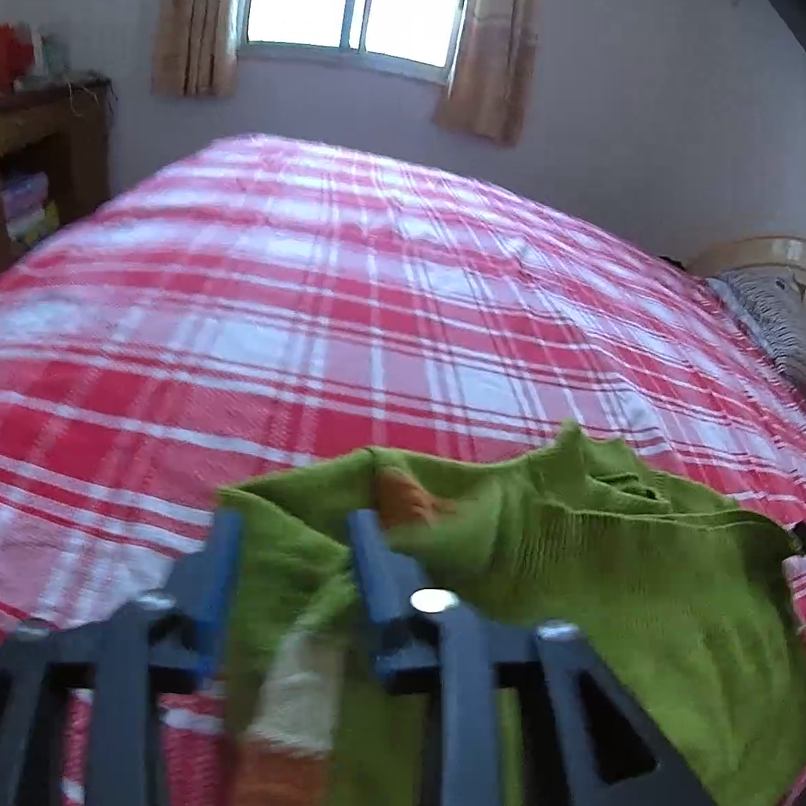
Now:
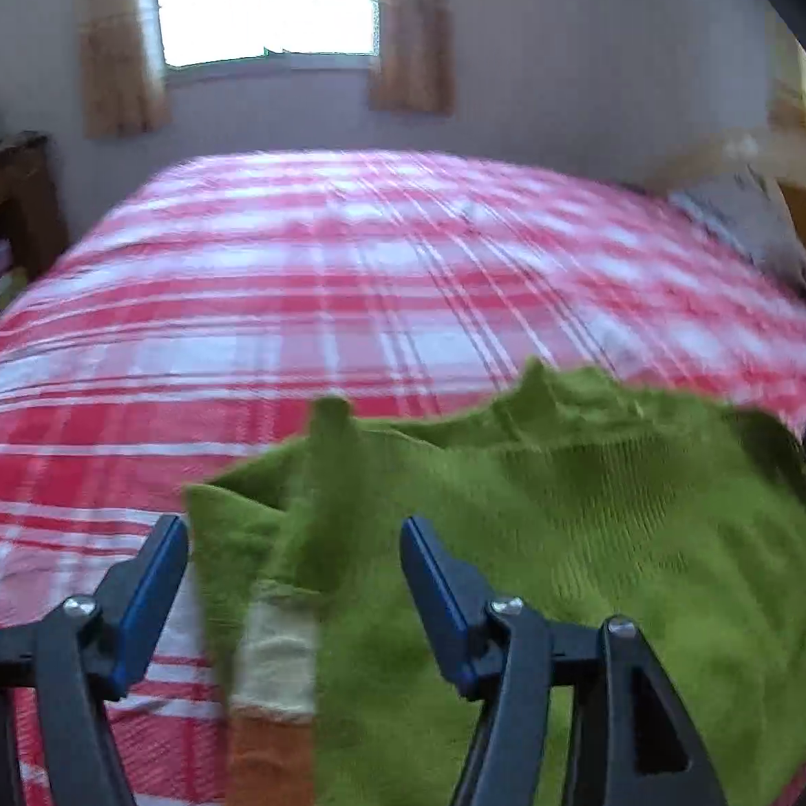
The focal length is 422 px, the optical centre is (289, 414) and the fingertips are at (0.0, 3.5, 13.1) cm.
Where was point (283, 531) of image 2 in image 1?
[323, 559]
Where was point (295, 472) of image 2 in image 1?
[337, 496]
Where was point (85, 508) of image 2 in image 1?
[102, 485]
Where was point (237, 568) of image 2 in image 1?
[269, 588]
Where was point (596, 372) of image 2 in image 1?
[621, 445]
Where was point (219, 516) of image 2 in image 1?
[260, 530]
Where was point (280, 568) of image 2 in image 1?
[318, 599]
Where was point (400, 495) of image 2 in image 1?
[435, 536]
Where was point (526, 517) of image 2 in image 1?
[544, 579]
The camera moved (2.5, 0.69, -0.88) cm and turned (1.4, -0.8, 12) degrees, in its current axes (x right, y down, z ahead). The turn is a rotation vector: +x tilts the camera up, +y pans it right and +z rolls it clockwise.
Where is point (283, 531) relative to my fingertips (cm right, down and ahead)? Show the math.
Same point in image 1: (323, 559)
Lens distortion: small
Without the rotation = (323, 559) rotated by (-1.4, 0.8, -12) degrees = (360, 560)
Shift in x = 360 − 283 = 77 px
Pixels from centre = 360 − 289 = 71 px
Depth = (focal length × move right − pixels from centre × move ahead) / shift = (422 × 2.5 − 71 × (-0.88)) / 77 = (1055 − (-62.48)) / 77 = 1117.48 / 77 = 14.5 cm
Right of the camera = (x − centre x) × depth / focal length = (283 − 289) × 14.5 / 422 = -0.2 cm
Down from the camera = (y − centre y) × depth / focal length = (531 − 414) × 14.5 / 422 = 4.0 cm
From the fingertips = (right, down, depth) − fingertips = (-0.2, 4.0, 14.5) − (0.0, 3.5, 13.1) = (-0.2, 0.5, 1.4) cm
Between the fingers? maybe
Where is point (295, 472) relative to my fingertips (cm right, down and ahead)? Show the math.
Same point in image 1: (337, 496)
Lens distortion: small
Without the rotation = (337, 496) rotated by (-1.4, 0.8, -12) degrees = (360, 494)
Shift in x = 360 − 295 = 65 px
Pixels from centre = 360 − 289 = 71 px
Depth = (focal length × move right − pixels from centre × move ahead) / shift = (422 × 2.5 − 71 × (-0.88)) / 65 = (1055 − (-62.48)) / 65 = 1117.48 / 65 = 17.2 cm
Right of the camera = (x − centre x) × depth / focal length = (295 − 289) × 17.2 / 422 = 0.2 cm
Down from the camera = (y − centre y) × depth / focal length = (472 − 414) × 17.2 / 422 = 2.4 cm
From the fingertips = (right, down, depth) − fingertips = (0.2, 2.4, 17.2) − (0.0, 3.5, 13.1) = (0.2, -1.1, 4.1) cm
Between the fingers? no
